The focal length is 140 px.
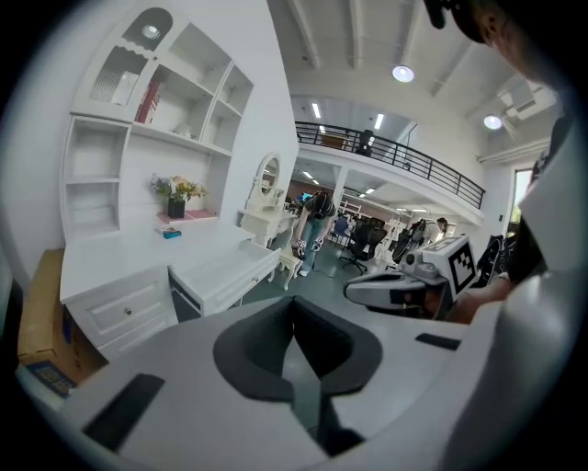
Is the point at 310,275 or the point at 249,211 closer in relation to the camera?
the point at 249,211

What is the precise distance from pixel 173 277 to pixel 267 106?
1905 millimetres

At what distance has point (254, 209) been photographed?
1.681m

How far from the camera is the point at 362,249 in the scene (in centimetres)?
250.0

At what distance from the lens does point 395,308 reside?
14.6 cm

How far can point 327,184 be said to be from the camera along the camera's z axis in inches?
220.14

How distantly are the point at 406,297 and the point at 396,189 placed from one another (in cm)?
543.6

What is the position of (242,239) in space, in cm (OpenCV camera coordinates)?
(-31.8, 4.4, 83.9)

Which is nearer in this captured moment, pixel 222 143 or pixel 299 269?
pixel 222 143

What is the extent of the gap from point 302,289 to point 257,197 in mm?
1365

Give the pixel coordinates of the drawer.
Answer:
(225, 277)

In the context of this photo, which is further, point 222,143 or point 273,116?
point 273,116

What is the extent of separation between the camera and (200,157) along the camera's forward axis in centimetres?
90.9

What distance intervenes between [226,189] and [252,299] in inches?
41.93

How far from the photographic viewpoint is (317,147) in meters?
3.991

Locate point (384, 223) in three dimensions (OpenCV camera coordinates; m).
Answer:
(1.687, -0.175, 2.270)

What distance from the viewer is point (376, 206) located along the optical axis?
4.862m

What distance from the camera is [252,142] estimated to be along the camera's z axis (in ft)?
4.475
